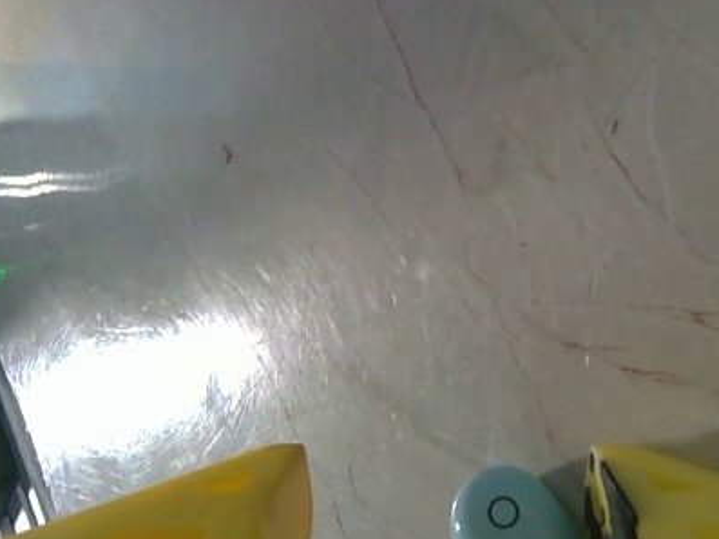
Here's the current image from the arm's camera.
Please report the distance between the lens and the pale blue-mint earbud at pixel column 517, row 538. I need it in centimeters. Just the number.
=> 9.3
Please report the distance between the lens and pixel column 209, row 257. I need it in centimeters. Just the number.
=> 16.1
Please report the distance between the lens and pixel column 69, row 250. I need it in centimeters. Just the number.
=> 21.9
